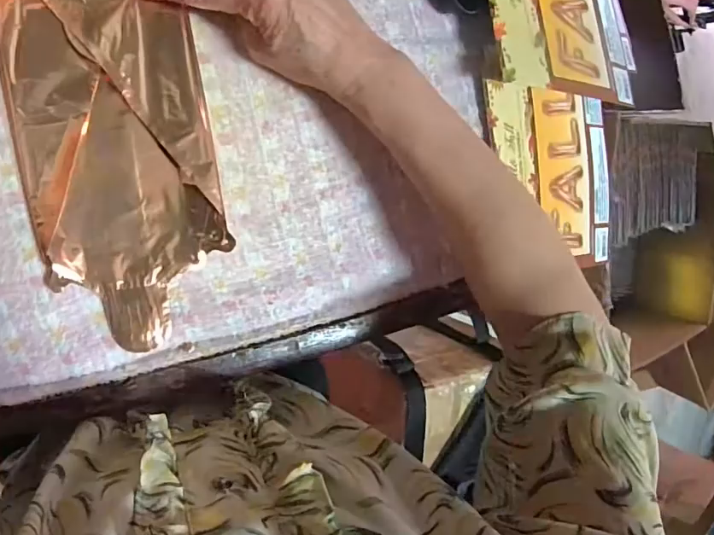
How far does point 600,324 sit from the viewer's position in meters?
0.321

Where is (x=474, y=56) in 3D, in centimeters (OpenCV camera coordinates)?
(10.7, -17.0, 40.6)

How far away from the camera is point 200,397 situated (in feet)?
1.095

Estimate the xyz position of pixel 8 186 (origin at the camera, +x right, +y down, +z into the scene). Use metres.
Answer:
(-0.211, -0.055, 0.271)

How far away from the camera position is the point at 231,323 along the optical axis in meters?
0.340

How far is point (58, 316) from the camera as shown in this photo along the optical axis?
0.294 m

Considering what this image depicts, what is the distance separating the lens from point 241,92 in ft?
1.098

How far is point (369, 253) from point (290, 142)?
0.097 meters

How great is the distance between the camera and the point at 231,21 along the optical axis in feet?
1.071

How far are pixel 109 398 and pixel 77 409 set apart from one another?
0.077 ft

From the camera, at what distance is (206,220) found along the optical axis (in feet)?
1.076

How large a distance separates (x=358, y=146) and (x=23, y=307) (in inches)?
10.07

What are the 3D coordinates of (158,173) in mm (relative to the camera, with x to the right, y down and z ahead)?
(-124, -62, 316)

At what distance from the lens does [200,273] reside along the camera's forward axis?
0.336 meters

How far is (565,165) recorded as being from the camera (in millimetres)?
463
